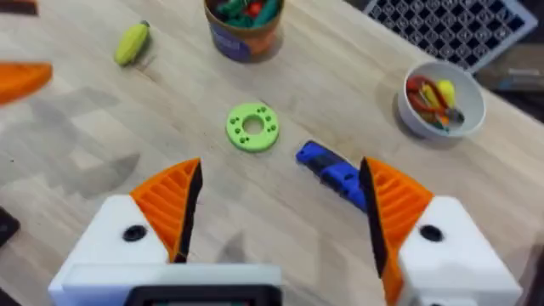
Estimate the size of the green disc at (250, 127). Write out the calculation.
Physical span ≈ 8.9 cm
Edge pixels: (226, 127), (279, 127)
Span in the image = 279 - 226 = 53 px
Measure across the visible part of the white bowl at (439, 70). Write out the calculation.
Physical span ≈ 15.7 cm
Edge pixels: (398, 99), (483, 99)
Span in the image = 483 - 398 = 85 px
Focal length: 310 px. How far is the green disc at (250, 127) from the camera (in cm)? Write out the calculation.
Depth = focal length × physical span / span in the image = 310 × 8.9 / 53 = 52.1 cm
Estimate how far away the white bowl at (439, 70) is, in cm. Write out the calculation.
Depth = focal length × physical span / span in the image = 310 × 15.7 / 85 = 57.3 cm
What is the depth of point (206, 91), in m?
0.561
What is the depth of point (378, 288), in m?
0.483
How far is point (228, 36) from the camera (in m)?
0.520
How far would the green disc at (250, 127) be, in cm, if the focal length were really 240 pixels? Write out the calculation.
Depth = focal length × physical span / span in the image = 240 × 8.9 / 53 = 40.3 cm
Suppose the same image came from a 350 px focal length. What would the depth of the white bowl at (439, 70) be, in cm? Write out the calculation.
Depth = focal length × physical span / span in the image = 350 × 15.7 / 85 = 64.6 cm
